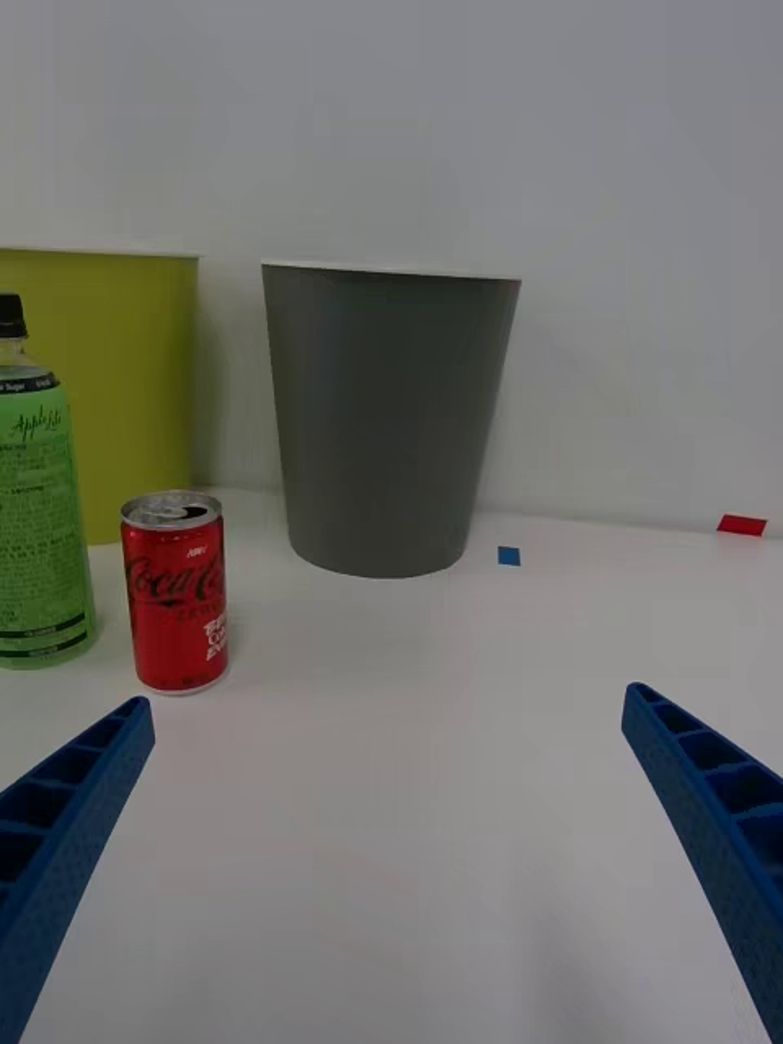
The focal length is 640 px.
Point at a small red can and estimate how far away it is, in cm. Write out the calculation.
Location: (178, 596)
Edges: (168, 491), (188, 691)
Size in pixels = sqrt((188 - 168)^2 + (691 - 491)^2) = 201 px
Physical size ≈ 11.2 cm
Distance from the camera = focal length * physical size / size in pixels = 640 * 11.2 / 201 = 35.7 cm
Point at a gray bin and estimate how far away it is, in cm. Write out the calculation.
Location: (390, 421)
Edges: (369, 578), (391, 272)
Size in pixels = sqrt((391 - 369)^2 + (578 - 272)^2) = 307 px
Physical size ≈ 22.9 cm
Distance from the camera = focal length * physical size / size in pixels = 640 * 22.9 / 307 = 47.7 cm
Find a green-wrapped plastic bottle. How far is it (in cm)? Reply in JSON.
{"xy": [36, 530], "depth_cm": 34.4}
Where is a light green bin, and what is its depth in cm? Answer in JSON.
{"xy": [98, 384], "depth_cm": 47.6}
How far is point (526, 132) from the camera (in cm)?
53.3
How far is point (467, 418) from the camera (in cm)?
47.7
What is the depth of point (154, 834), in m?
0.27
